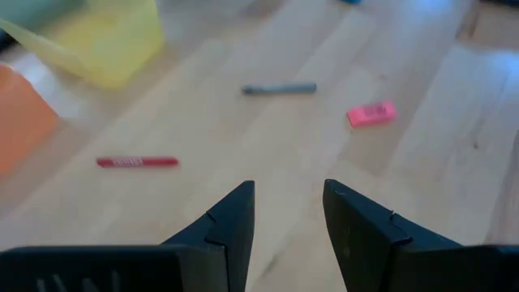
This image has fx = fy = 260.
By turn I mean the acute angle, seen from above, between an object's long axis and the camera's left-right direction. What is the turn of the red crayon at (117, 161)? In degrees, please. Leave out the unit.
0
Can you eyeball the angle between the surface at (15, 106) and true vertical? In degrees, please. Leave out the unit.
6
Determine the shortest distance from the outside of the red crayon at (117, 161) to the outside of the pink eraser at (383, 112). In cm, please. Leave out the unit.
19.2
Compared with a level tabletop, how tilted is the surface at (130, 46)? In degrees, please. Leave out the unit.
84
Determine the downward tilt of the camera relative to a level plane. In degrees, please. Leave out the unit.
60
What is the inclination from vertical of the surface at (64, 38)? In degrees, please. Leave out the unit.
88
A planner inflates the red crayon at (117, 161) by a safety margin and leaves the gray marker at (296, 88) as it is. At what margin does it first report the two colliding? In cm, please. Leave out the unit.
11.3
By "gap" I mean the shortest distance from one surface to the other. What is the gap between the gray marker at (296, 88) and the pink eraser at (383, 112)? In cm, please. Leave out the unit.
4.9
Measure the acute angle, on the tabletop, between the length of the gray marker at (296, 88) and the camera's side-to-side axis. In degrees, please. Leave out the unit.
0
